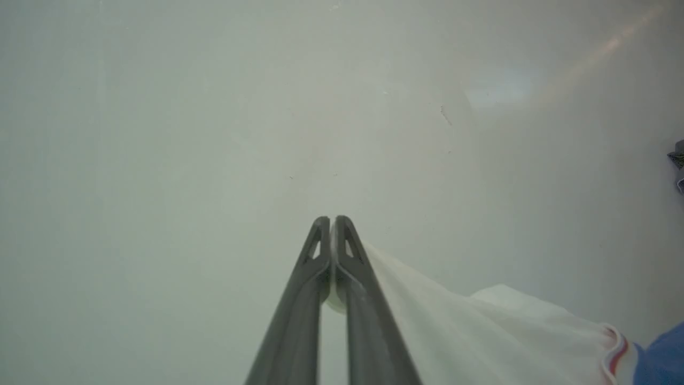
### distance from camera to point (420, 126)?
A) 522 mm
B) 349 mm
A

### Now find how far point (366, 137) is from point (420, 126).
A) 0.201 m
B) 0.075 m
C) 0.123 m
C

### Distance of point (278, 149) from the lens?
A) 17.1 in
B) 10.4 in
A

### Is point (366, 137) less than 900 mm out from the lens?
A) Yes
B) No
A

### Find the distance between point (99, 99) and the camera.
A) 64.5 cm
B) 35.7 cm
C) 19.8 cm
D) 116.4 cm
B

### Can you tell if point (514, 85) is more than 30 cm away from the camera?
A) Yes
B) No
A

